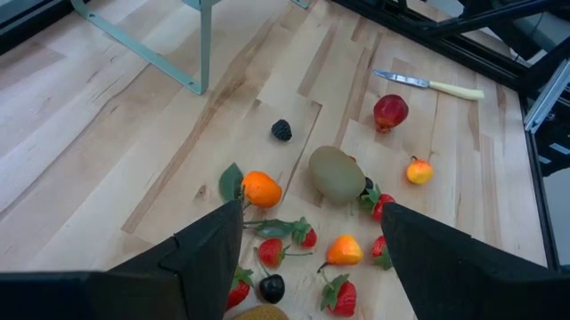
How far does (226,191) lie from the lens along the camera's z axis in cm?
31.0

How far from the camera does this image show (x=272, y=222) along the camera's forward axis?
1.005 feet

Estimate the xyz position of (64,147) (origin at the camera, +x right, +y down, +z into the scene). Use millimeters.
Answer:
(-228, -16, 291)

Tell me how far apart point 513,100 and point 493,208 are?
28.8 centimetres

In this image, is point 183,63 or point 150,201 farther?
point 183,63

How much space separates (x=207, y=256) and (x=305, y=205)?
0.263 meters

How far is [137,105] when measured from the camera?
33.8 cm

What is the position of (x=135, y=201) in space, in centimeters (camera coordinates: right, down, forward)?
(-15.0, 3.8, 28.4)

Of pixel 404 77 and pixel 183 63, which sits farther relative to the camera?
pixel 404 77

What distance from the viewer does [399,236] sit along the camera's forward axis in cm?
9.3

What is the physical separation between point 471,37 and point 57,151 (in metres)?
0.780

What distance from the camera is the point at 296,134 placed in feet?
1.243

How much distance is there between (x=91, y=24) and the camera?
37.8 centimetres

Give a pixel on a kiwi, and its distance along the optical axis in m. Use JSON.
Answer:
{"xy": [338, 173], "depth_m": 0.314}

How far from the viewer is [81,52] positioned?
352mm

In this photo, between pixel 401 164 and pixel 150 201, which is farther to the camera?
pixel 401 164

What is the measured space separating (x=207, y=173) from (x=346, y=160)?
15.7 cm

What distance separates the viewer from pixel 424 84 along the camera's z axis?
19.70 inches
